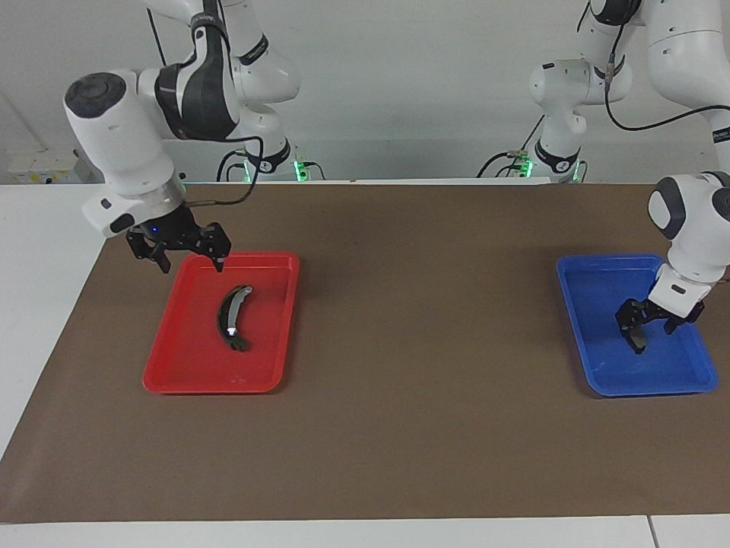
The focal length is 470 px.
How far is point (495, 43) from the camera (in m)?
1.59
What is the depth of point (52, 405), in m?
0.88
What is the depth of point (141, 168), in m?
0.60
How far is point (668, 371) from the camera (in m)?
0.95
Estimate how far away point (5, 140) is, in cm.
180.8
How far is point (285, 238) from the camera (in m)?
1.13
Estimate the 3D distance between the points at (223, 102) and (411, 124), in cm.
129.0
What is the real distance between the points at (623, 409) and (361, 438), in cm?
50.3
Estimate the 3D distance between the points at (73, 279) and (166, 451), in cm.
48.8
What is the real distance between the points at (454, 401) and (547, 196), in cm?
61.3
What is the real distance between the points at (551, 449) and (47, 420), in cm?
93.3
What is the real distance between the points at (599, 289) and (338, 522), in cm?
71.8
